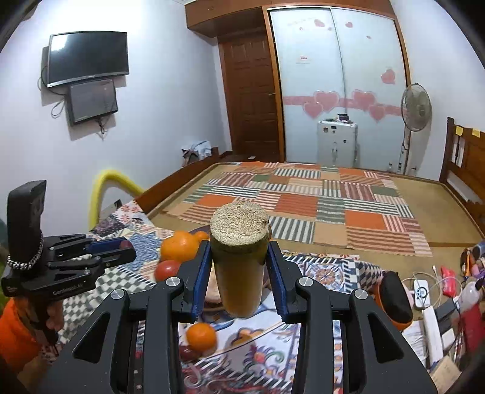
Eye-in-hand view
Q1. Tell me how far it is between the small orange located at (201,336) and the dark red fruit located at (188,353). (in cm)
A1. 3

Q2. Along the viewing direction, how far away is the thick yellow-green stalk located at (239,273), in cm?
A2. 11

Q3. Find the true width of the thick yellow-green stalk located at (239,273). (in cm)
A3. 3

